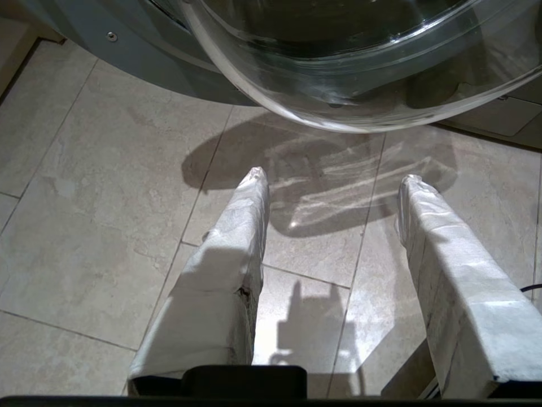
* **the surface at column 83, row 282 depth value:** 70.3 cm
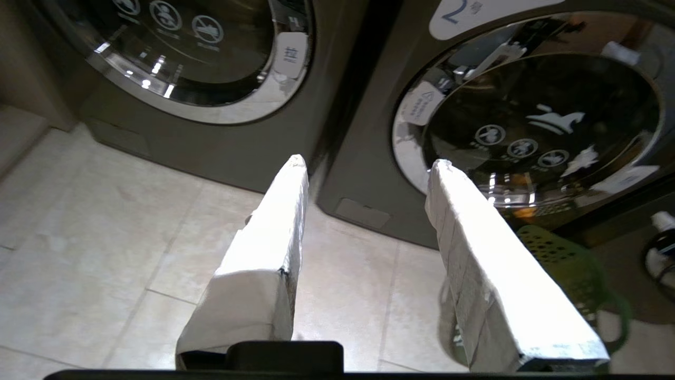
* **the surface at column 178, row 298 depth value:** 91.3 cm
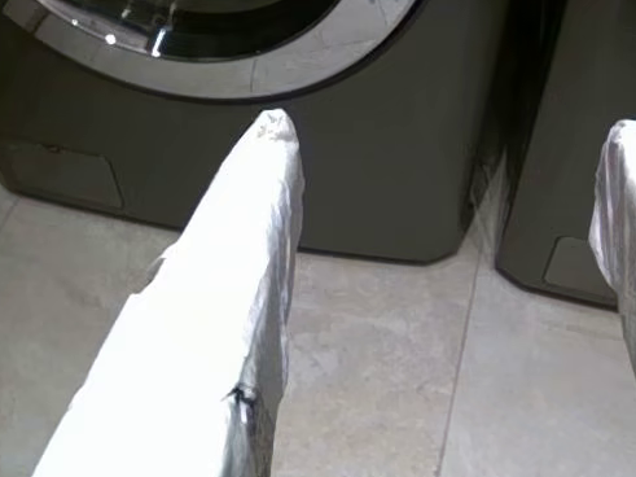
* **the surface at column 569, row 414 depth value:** 104.7 cm
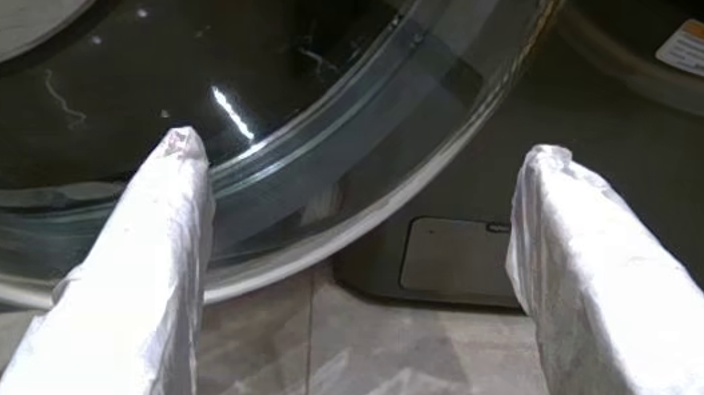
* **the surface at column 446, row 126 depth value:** 43.0 cm
